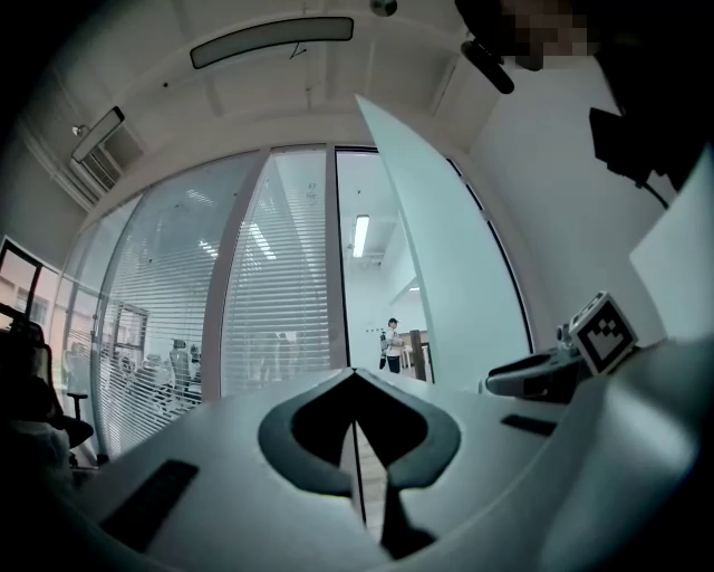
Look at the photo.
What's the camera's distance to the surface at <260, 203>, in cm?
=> The depth is 69.9 cm.
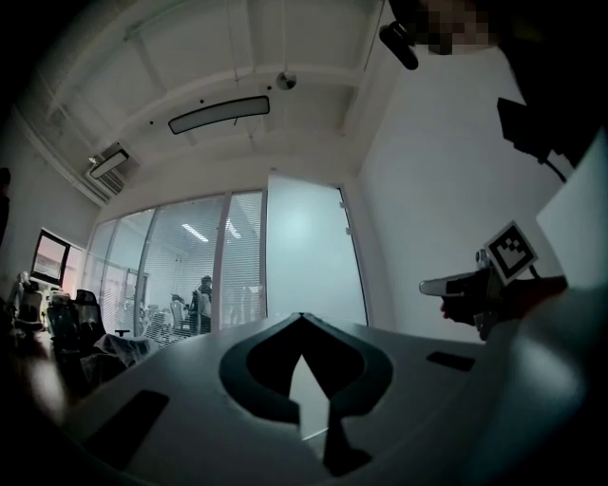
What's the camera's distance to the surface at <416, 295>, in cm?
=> The depth is 89.4 cm.
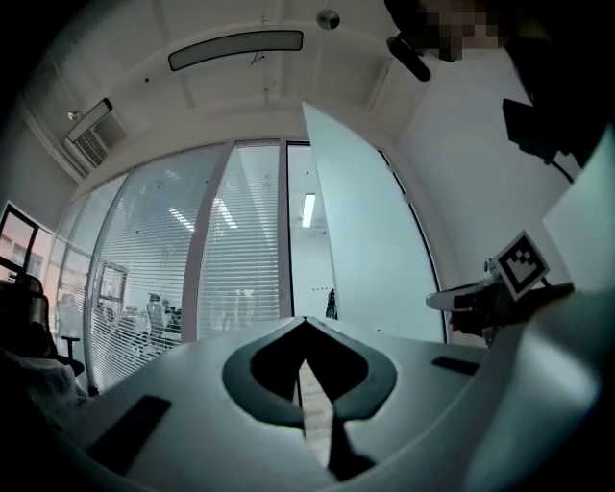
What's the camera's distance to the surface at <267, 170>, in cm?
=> The depth is 88.3 cm.
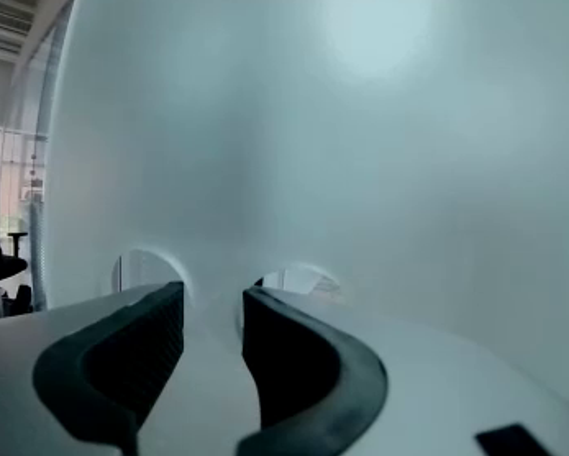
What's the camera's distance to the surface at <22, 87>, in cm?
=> The depth is 134.8 cm.
